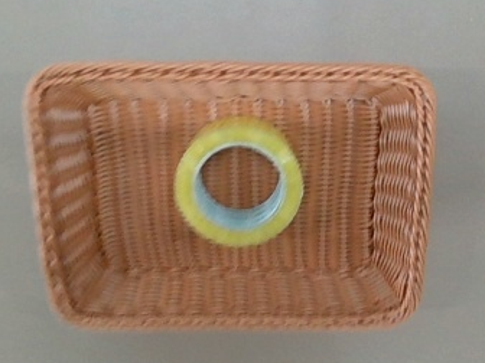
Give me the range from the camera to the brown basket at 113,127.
~525 millimeters.
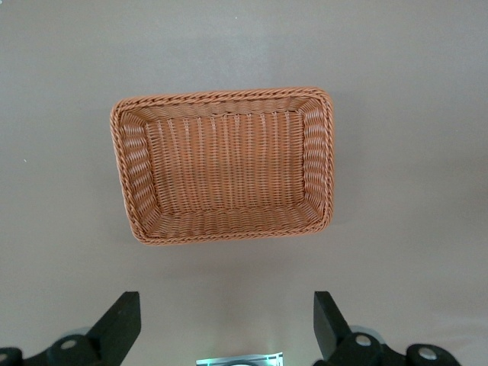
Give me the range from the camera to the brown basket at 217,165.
~527 millimeters.
